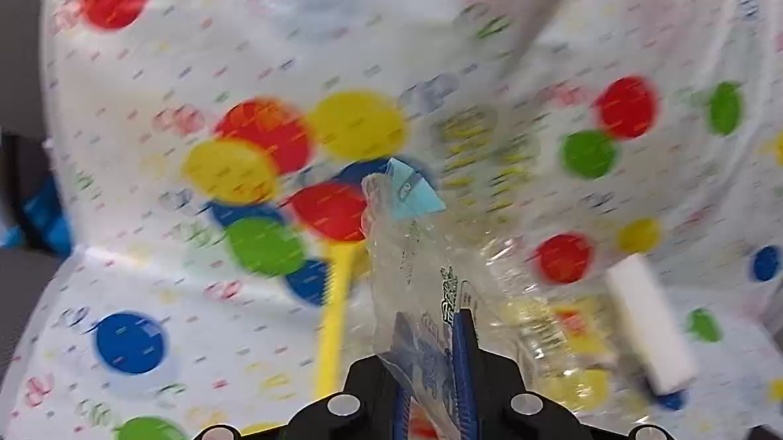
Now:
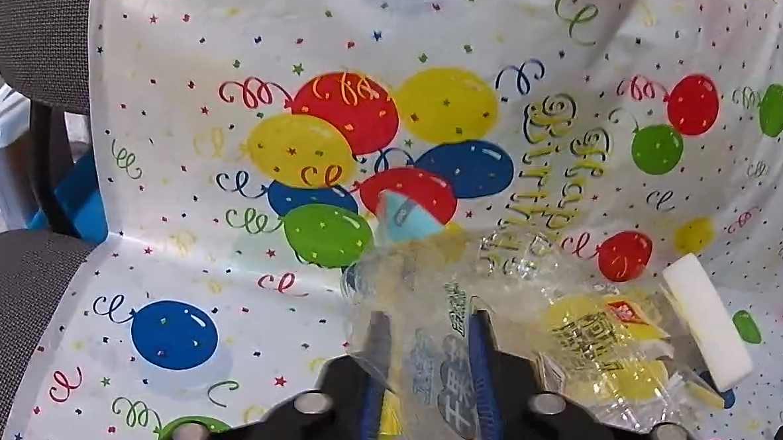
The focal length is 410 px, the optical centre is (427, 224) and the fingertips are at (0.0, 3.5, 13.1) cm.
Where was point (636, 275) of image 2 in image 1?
[578, 277]
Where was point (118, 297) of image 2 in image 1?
[83, 309]
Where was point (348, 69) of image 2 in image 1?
[266, 95]
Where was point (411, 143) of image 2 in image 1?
[330, 160]
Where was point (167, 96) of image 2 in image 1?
[114, 125]
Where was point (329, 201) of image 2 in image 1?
[261, 216]
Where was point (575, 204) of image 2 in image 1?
[505, 210]
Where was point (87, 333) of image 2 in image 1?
[56, 343]
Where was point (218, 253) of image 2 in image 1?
[170, 265]
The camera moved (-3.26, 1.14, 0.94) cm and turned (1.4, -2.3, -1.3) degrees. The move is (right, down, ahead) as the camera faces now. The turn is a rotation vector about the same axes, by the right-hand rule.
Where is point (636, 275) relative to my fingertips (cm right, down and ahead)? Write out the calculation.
Same point in image 1: (578, 277)
Lens distortion: too large to triangulate
Depth by eye ≈ 29.2 cm
Right of the camera ≈ 16.5 cm
Down from the camera ≈ 4.1 cm
From the fingertips = (right, down, depth) − fingertips = (16.5, 4.1, 29.2) − (0.0, 3.5, 13.1) = (16.5, 0.6, 16.1) cm
Between the fingers? no
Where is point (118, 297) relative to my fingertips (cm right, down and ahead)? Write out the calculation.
Same point in image 1: (83, 309)
Lens distortion: too large to triangulate
Depth by eye ≈ 18.2 cm
Right of the camera ≈ -17.6 cm
Down from the camera ≈ 4.2 cm
From the fingertips = (right, down, depth) − fingertips = (-17.6, 4.2, 18.2) − (0.0, 3.5, 13.1) = (-17.6, 0.7, 5.1) cm
Between the fingers? no
